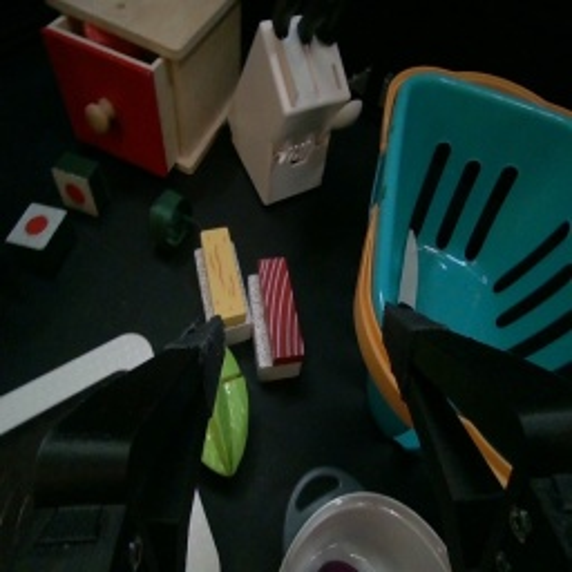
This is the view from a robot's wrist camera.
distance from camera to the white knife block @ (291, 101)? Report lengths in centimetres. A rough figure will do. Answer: 30 cm
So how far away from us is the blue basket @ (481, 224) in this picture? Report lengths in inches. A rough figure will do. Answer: 14 in
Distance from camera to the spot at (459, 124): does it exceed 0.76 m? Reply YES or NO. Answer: NO
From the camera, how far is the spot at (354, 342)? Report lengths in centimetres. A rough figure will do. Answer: 32 cm
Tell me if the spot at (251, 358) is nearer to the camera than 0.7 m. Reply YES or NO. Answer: YES
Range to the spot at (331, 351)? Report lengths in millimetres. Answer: 315 mm
